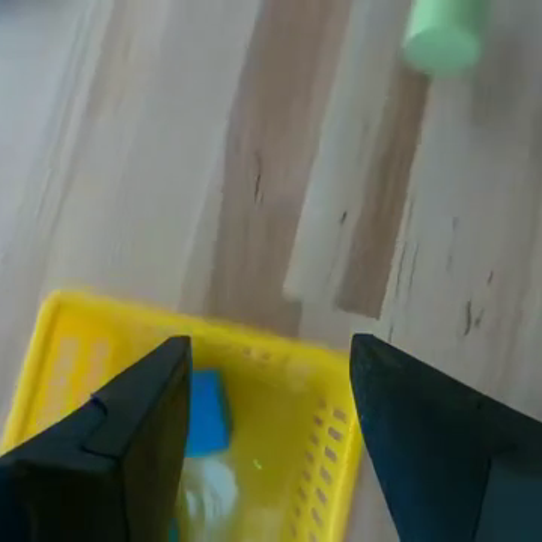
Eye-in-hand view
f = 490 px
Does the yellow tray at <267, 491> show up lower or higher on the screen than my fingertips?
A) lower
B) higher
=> A)
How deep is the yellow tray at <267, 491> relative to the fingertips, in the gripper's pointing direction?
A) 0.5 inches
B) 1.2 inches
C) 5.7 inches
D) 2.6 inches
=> D)
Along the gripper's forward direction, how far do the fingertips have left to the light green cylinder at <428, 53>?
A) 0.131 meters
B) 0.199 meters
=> A)
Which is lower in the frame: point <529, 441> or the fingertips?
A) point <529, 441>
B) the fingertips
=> A)
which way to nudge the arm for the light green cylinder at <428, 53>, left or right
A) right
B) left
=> A)
